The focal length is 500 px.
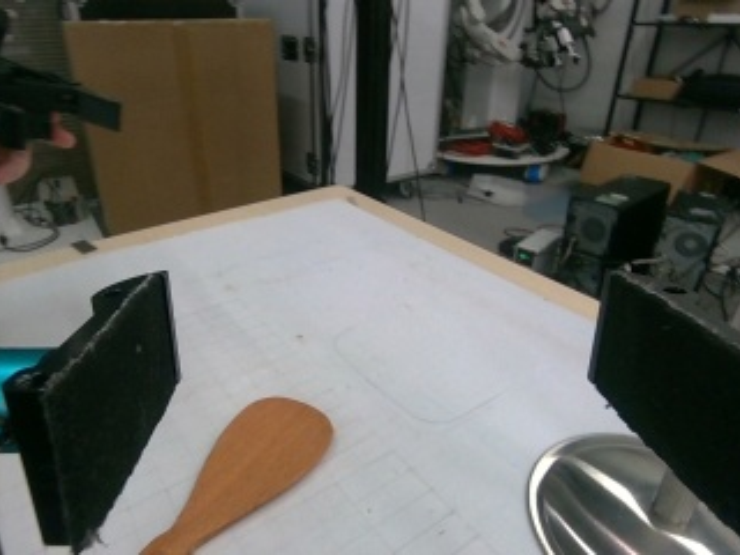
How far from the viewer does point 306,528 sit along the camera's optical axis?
298mm

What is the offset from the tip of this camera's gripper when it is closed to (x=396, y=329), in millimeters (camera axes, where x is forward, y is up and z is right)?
(373, -43, 25)

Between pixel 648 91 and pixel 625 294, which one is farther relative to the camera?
pixel 648 91

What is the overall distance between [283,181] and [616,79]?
2.000m

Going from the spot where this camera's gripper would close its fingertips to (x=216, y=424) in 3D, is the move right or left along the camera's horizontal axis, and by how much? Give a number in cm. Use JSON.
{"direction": "left", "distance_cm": 11.5}

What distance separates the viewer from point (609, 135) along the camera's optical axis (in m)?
2.880

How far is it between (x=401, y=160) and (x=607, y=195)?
1.116 meters

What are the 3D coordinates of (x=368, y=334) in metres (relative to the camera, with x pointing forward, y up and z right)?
(0.480, -0.054, -0.002)

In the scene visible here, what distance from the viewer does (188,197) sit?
2.000m

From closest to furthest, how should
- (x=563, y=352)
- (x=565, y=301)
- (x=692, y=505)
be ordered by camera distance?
1. (x=692, y=505)
2. (x=563, y=352)
3. (x=565, y=301)

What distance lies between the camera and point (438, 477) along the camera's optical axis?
336mm

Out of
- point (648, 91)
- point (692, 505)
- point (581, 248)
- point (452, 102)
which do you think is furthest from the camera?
point (452, 102)

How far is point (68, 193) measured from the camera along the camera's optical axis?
82.86 inches

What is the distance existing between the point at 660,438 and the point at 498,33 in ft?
9.946

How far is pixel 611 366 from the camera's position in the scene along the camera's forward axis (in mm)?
92

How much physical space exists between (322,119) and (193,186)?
71.1 centimetres

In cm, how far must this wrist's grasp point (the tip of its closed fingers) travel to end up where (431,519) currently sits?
24.3

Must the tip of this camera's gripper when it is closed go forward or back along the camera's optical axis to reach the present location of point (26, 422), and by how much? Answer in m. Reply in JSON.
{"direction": "back", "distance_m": 0.057}

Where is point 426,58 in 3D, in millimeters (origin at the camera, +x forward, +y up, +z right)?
(2481, 1070, 273)

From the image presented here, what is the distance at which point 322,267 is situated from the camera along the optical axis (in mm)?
601

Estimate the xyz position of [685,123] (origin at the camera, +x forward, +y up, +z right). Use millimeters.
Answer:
(2983, 874, 1784)

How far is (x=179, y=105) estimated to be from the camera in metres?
1.837

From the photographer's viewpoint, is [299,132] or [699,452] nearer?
[699,452]

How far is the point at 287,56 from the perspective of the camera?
2.282 meters

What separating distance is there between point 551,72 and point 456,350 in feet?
11.161

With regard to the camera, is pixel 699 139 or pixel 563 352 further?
pixel 699 139

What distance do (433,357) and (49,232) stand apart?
2.061 metres
